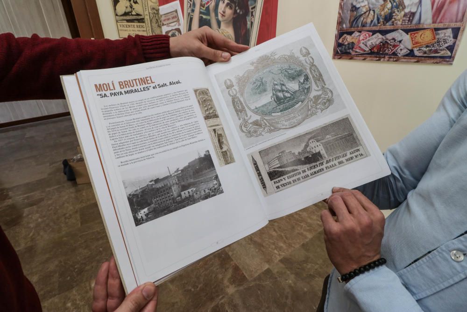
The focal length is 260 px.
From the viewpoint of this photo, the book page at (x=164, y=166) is 0.363 m away.
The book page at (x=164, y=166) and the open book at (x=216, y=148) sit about 0.083 m from each other.
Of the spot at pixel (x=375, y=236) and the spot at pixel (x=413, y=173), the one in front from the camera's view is the spot at pixel (x=375, y=236).
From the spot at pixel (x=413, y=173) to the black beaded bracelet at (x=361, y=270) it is 0.198 m.
